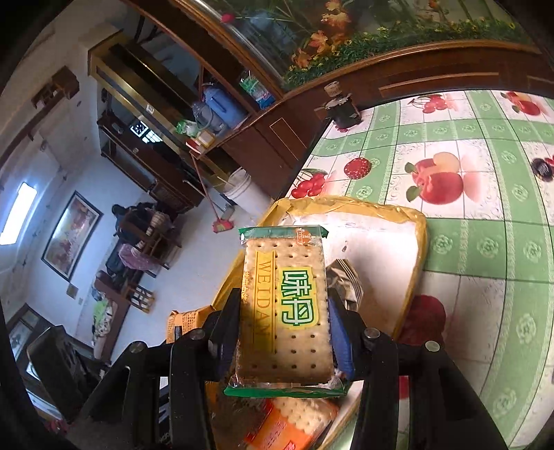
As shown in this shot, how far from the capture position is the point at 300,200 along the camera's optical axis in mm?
247

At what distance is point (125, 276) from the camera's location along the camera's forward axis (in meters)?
2.97

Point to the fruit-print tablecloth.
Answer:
(485, 194)

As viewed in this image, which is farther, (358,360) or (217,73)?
(217,73)

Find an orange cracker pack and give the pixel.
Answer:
(291,422)

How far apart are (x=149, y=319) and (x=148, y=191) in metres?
2.58

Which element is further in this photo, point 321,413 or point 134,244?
point 134,244

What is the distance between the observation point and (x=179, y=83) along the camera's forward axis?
4.850ft

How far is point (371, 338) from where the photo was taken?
7.0 cm

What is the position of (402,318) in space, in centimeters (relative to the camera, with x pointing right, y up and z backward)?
(8.3, -5.5, -12.3)

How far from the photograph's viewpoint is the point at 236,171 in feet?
6.31

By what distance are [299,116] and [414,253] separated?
124.8cm

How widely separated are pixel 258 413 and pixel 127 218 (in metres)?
3.07

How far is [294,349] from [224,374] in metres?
0.04

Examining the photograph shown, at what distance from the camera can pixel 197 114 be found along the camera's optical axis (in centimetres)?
131.2

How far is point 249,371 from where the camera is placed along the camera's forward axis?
0.08 m

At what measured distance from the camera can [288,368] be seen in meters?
0.08

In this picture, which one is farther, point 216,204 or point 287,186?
point 216,204

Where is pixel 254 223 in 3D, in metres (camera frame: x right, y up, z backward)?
(-0.255, 0.137, -1.923)

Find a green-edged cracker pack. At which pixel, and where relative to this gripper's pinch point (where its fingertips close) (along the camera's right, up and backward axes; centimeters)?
(286, 308), offset (0.1, 0.1, 2.6)
